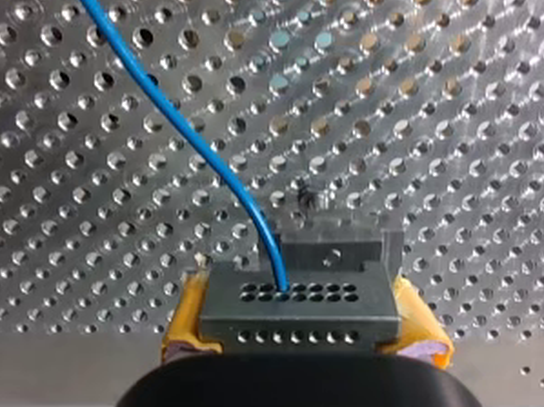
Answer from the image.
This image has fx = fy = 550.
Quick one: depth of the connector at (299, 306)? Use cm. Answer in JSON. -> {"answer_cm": 12.4}
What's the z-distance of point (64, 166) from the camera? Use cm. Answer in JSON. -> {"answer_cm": 27.9}
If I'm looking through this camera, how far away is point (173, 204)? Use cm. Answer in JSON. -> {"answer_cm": 28.8}
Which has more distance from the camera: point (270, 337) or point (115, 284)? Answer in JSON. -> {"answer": "point (115, 284)"}
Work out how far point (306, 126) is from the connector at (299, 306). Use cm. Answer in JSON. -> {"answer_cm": 15.4}
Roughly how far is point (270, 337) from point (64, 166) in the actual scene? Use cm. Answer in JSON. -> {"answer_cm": 19.4}
